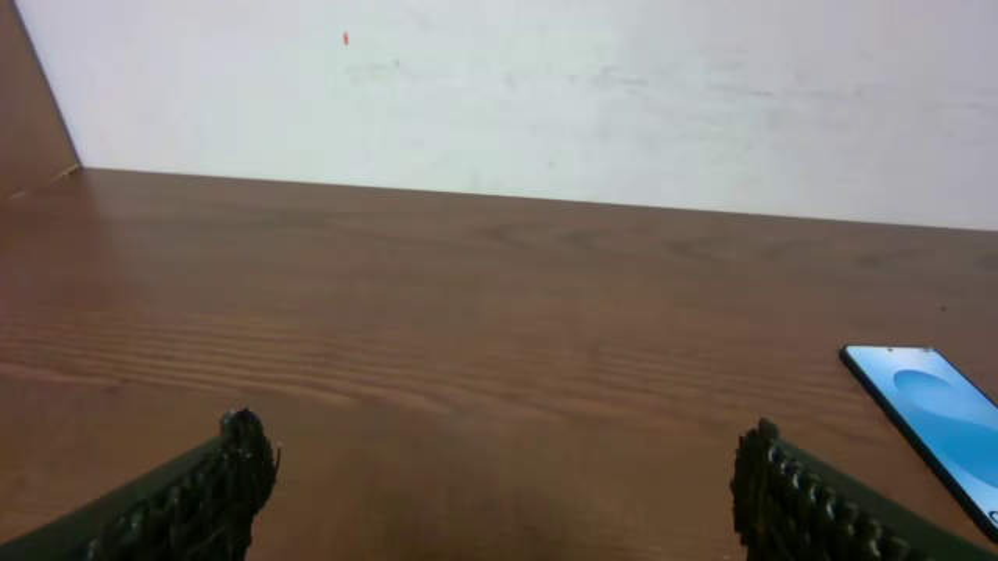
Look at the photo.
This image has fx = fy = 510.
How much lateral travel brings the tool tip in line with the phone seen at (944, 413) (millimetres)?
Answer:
Right 292 millimeters.
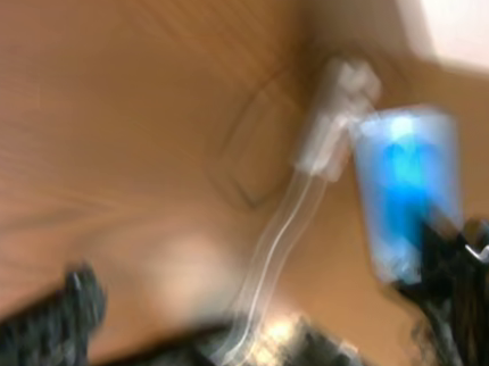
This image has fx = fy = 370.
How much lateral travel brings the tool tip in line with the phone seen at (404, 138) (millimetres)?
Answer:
Right 119 millimeters.
